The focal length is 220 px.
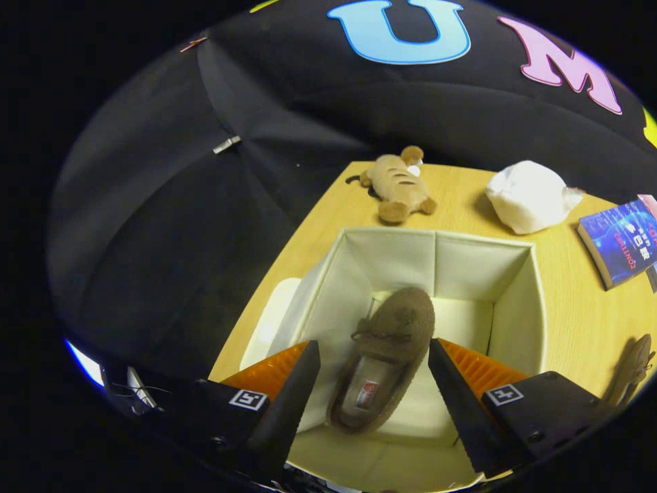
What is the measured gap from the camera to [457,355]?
10.1 centimetres

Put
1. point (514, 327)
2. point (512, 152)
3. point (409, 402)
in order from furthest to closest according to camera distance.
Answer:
point (512, 152)
point (409, 402)
point (514, 327)

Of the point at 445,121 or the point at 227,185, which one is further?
the point at 227,185

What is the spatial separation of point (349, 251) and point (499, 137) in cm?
54.5

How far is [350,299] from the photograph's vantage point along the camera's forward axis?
0.247 metres

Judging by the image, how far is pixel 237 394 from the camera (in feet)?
0.231

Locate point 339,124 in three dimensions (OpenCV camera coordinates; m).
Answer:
(0.011, -0.450, 0.626)

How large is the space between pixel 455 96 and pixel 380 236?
499mm

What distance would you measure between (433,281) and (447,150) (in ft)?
1.631

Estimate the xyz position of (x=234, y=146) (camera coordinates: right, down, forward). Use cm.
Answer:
(-37.9, -42.9, 72.5)

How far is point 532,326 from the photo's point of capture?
0.108 m

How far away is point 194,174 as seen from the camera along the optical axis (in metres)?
0.643

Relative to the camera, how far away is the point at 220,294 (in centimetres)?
76.0

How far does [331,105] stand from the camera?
1.841 ft

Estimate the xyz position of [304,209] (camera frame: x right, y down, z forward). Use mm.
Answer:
(-107, -180, 943)

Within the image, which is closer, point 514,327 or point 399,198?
point 514,327

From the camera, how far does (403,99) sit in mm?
446

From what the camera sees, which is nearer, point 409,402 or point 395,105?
point 409,402

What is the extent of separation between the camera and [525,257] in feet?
0.471

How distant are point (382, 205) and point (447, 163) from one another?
34.2 centimetres

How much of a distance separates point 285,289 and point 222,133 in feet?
2.347

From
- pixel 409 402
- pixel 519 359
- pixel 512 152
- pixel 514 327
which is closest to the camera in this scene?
pixel 519 359

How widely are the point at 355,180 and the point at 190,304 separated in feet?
2.413
